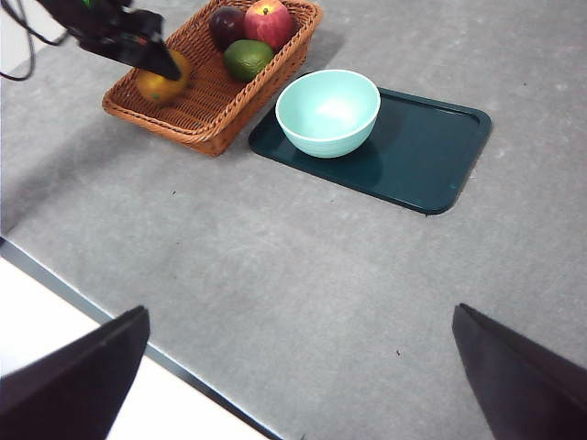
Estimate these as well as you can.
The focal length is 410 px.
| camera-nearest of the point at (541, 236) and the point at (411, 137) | the point at (541, 236) |
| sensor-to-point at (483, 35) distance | 588 mm |
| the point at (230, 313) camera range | 406 mm |
